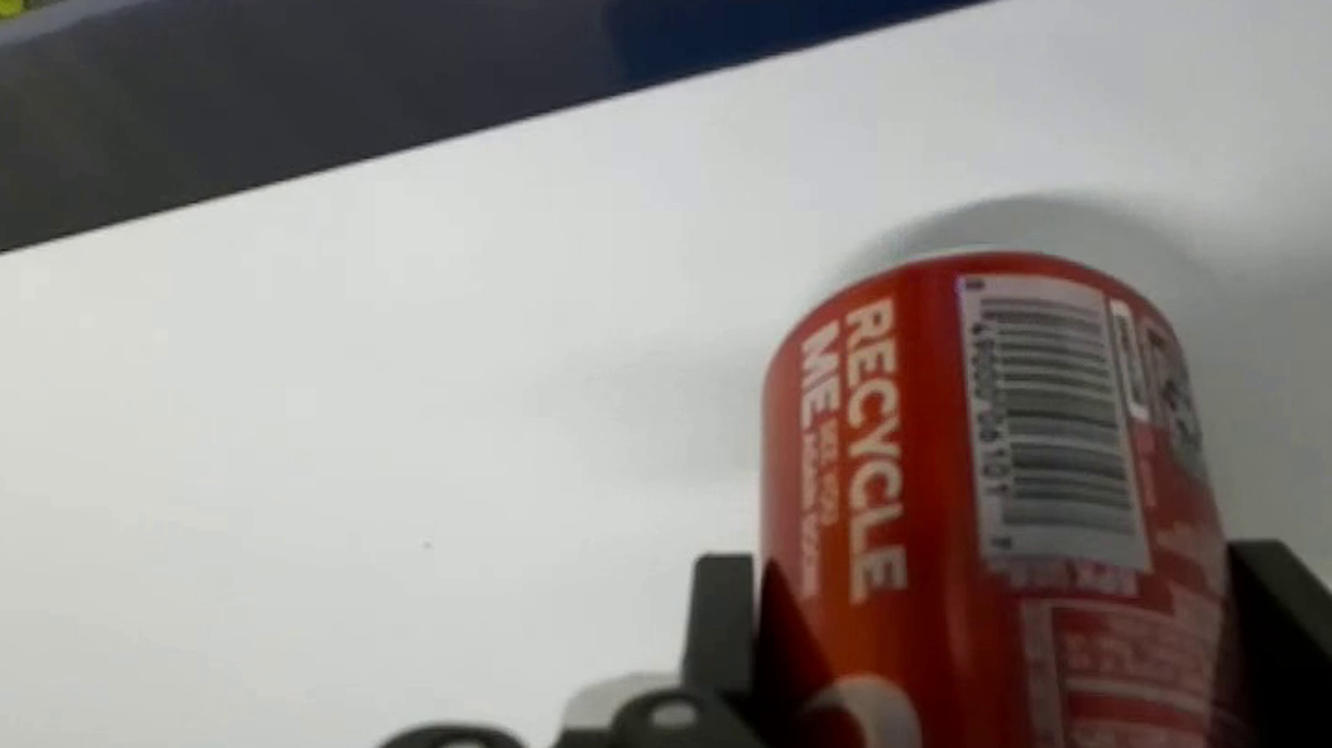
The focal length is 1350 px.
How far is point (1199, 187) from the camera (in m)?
0.17
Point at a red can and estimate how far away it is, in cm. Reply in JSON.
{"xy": [996, 577], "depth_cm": 14.0}
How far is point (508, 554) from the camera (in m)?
0.25
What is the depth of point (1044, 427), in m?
0.15
